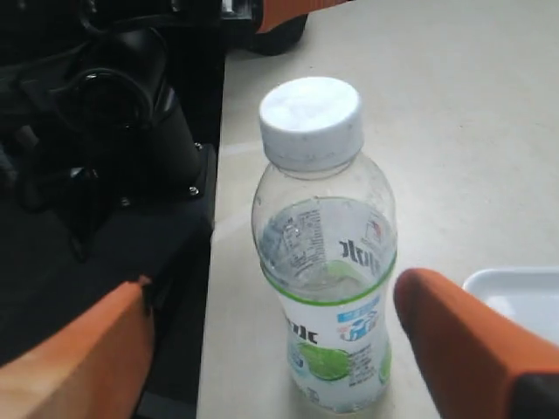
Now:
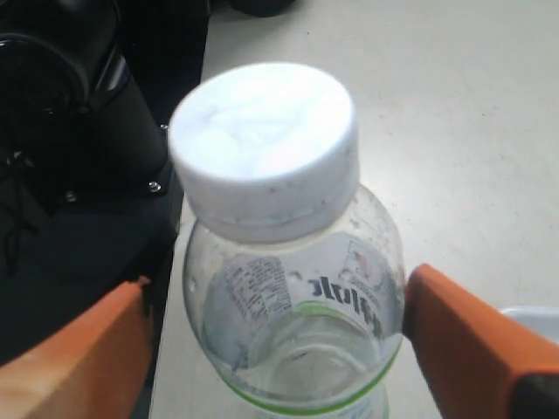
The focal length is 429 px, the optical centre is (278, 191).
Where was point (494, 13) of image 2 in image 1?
[467, 46]
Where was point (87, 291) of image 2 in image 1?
[144, 274]
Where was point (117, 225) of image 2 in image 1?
[164, 222]
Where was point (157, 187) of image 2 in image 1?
[196, 191]
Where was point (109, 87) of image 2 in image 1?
[165, 109]
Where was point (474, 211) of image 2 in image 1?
[455, 201]
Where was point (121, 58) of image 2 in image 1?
[170, 88]
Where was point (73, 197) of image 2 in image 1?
[127, 202]
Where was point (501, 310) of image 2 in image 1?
[478, 272]
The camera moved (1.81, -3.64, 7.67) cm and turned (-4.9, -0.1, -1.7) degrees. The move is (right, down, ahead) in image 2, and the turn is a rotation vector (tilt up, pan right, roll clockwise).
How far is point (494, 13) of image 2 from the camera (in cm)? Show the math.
Same point in image 1: (467, 46)
Lens distortion: small
Without the rotation = (467, 46) rotated by (4.9, 0.1, 1.7) degrees = (479, 10)
Shift in x = 479 - 494 = -15 px
Pixels from centre = 479 - 278 = 201 px
Depth = (focal length × move right - pixels from centre × move ahead) / shift = (429 × 1.81 - 201 × 7.67) / (-15) = (776.49 - 1541.67) / (-15) = -765.18 / (-15) = 51.0 cm
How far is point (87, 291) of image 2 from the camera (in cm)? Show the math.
Same point in image 1: (144, 274)
Lens distortion: small
Without the rotation = (144, 274) rotated by (4.9, 0.1, 1.7) degrees = (145, 233)
Shift in x = 145 - 87 = 58 px
Pixels from centre = 145 - 278 = -133 px
Depth = (focal length × move right - pixels from centre × move ahead) / shift = (429 × 1.81 - (-133) × 7.67) / 58 = (776.49 - (-1020.11)) / 58 = 1796.6 / 58 = 31.0 cm
